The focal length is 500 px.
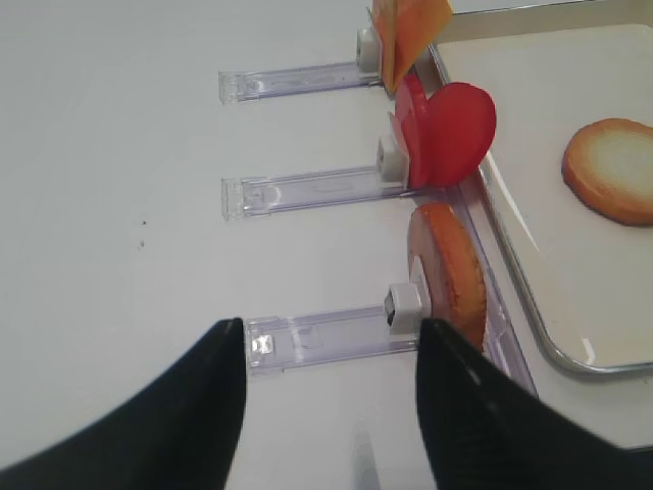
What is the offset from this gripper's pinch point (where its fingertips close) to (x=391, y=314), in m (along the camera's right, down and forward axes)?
(0.037, 0.028, 0.179)

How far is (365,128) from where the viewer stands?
1.516ft

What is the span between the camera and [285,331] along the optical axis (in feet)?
1.14

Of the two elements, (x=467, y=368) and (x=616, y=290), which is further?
(x=616, y=290)

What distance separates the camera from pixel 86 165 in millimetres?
459

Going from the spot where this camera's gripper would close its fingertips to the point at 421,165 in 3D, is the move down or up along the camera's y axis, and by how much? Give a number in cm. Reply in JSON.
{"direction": "up", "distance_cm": 6.9}

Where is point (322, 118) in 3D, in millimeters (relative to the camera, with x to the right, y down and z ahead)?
(-4, -98, 473)

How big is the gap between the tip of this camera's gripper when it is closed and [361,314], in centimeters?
23.1

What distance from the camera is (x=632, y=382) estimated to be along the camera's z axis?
30.1 cm

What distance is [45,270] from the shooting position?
0.40 m

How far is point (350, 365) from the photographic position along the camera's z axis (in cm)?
32.7

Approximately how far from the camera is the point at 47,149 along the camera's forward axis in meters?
0.47

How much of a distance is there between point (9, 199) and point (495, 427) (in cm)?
48.0

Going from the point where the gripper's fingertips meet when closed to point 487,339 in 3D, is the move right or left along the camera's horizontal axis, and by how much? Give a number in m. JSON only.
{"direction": "right", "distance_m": 0.101}

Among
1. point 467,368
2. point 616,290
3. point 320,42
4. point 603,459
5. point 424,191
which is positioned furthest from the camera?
point 320,42

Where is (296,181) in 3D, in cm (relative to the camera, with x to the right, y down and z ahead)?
(-2.7, -3.5, 42.7)

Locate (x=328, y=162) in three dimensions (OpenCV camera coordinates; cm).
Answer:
(0.0, -5.2, 43.9)

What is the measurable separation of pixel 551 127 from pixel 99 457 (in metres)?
0.45

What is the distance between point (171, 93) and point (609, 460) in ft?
1.67

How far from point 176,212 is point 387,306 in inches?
8.03

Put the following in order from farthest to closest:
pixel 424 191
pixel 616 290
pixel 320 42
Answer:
pixel 320 42 > pixel 424 191 > pixel 616 290

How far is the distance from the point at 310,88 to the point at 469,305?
317 millimetres

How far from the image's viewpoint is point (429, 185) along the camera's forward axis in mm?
393

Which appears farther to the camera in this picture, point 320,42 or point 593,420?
point 320,42

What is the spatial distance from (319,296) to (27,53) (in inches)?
17.83

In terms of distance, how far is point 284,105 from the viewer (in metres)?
0.49
